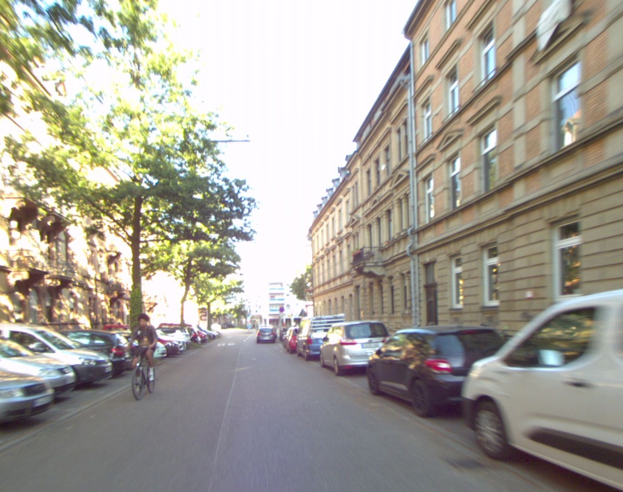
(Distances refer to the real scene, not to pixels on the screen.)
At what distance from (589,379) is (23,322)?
83.8 feet

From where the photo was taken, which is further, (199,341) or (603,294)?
(199,341)

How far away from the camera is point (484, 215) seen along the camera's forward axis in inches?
640

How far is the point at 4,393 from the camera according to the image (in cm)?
609

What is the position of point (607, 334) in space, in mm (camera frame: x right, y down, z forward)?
(2198, 701, 3564)

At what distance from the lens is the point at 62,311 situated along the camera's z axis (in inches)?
1039

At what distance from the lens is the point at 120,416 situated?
315 inches

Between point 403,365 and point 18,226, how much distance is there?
23.5 m

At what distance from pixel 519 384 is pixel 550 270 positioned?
919 cm

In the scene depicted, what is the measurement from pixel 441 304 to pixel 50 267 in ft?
70.2

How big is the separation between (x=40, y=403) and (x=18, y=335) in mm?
5208

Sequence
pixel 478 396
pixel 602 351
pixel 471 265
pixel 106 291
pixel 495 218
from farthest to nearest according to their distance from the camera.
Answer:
pixel 106 291 → pixel 471 265 → pixel 495 218 → pixel 478 396 → pixel 602 351

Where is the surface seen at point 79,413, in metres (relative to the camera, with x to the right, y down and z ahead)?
(-4.87, 3.46, 8.34)

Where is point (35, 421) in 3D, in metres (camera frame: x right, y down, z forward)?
(-4.43, 2.78, 6.29)

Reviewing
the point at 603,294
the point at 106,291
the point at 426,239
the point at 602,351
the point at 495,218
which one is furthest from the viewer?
the point at 106,291

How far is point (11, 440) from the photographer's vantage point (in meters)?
6.13

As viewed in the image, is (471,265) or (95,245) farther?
(95,245)

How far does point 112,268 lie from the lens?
1525 inches

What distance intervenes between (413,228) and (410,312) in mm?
4021

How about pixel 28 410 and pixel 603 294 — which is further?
pixel 603 294

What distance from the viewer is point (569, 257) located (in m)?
13.3

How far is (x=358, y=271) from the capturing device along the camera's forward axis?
2806 cm

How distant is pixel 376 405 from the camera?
8931mm
